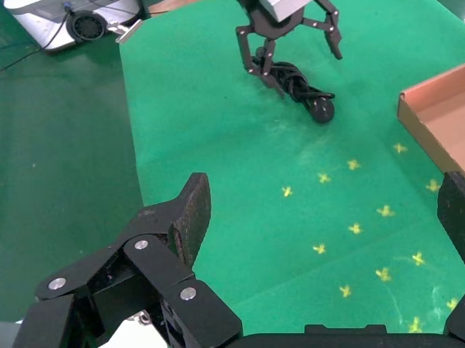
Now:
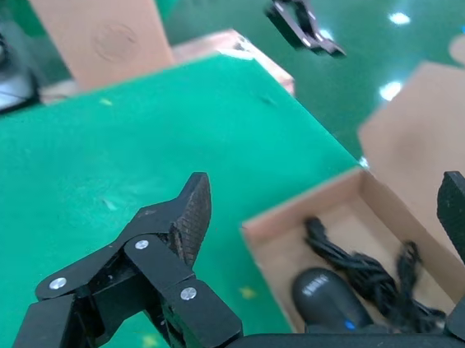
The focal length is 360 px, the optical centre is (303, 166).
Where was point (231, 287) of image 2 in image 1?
[387, 144]
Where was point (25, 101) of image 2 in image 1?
[135, 17]
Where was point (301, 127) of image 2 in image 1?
[433, 17]
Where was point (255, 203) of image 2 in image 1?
[398, 82]
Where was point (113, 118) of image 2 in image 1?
hidden
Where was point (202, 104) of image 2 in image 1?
out of view
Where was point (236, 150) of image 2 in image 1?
[373, 37]
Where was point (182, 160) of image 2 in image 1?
[325, 46]
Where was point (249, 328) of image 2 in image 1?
[407, 174]
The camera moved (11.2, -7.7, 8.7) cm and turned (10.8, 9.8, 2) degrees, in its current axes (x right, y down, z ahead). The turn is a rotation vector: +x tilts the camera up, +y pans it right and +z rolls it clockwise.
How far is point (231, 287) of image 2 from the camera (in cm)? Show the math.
Match in image 1: (387, 144)
Lens distortion: small
Corrected for the turn = (387, 144) rotated by (-10.8, -9.8, -2) degrees = (324, 210)
Parallax in x = 324 − 231 = 93 px
Pixels from centre = 324 − 303 = 21 px
Depth = (focal length × move right − pixels from centre × move ahead) ÷ parallax = (360 × 11.2 − 21 × 8.7) ÷ 93 = (4032 − 182.7) ÷ 93 = 3849.3 ÷ 93 = 41.4 cm
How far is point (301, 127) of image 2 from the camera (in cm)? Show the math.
Match in image 1: (433, 17)
Lens distortion: small
Corrected for the turn = (433, 17) rotated by (-10.8, -9.8, -2) degrees = (358, 93)
Parallax in x = 358 − 301 = 57 px
Pixels from centre = 358 − 303 = 55 px
Depth = (focal length × move right − pixels from centre × move ahead) ÷ parallax = (360 × 11.2 − 55 × 8.7) ÷ 57 = (4032 − 478.5) ÷ 57 = 3553.5 ÷ 57 = 62.3 cm
